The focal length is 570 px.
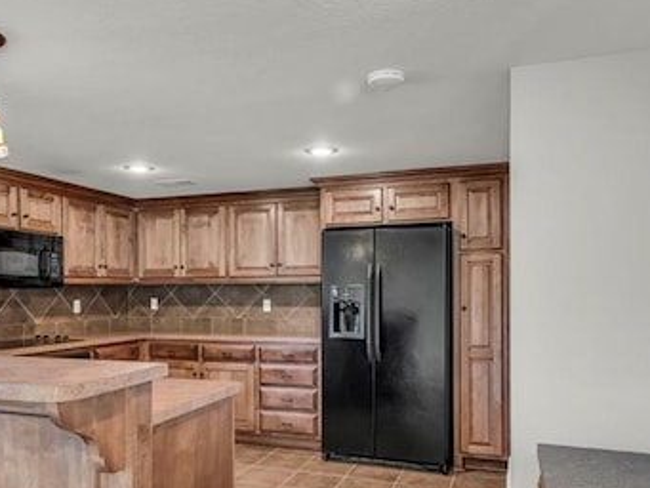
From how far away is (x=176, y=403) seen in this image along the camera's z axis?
1.88 metres

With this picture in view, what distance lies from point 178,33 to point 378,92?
994 mm

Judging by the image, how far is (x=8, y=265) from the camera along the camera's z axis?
150 inches

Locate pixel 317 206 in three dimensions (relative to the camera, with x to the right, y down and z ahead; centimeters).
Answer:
(-8, -30, 491)

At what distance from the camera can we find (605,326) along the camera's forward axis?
6.93 feet

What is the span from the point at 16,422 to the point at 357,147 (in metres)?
2.56

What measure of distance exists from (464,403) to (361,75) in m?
2.59

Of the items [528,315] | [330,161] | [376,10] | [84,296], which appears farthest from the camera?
[84,296]

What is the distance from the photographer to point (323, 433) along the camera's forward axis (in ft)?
14.0

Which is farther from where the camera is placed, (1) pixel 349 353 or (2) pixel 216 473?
(1) pixel 349 353

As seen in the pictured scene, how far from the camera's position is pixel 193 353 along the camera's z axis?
4.83 meters

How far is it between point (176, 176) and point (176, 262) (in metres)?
1.15

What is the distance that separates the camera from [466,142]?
3.56 meters

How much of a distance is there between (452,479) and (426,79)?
2707mm

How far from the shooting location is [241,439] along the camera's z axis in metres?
4.76

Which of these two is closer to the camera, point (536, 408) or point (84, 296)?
point (536, 408)

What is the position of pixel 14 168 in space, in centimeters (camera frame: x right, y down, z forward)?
(-220, -53, 396)

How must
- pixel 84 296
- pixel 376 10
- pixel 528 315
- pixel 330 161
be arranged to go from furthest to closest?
pixel 84 296 → pixel 330 161 → pixel 528 315 → pixel 376 10

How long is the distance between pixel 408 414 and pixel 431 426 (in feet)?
0.57

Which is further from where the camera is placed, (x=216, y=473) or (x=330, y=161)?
(x=330, y=161)

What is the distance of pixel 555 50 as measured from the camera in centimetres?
218

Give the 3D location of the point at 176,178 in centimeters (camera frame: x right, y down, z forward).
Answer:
(-116, -50, 441)

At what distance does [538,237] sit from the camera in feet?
7.30
